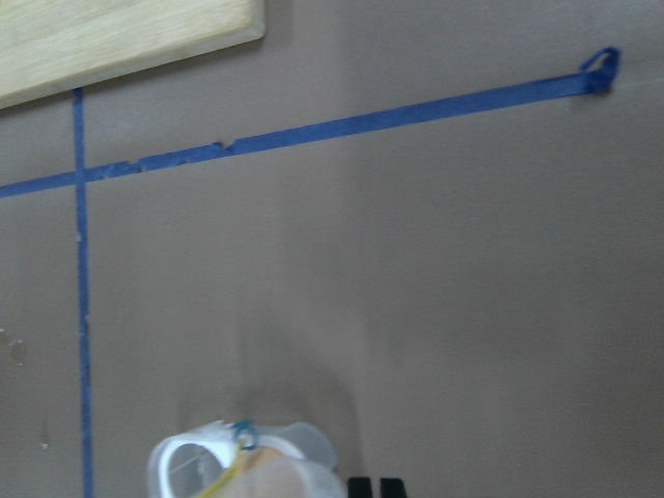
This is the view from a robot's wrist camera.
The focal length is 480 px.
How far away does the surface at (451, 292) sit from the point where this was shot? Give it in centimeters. 24.2 cm
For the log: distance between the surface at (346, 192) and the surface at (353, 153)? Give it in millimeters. 22 mm
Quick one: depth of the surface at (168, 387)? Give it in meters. 0.314 m
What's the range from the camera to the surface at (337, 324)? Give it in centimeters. 26.7 cm
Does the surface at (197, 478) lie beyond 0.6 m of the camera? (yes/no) no
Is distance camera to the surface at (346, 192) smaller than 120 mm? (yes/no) no
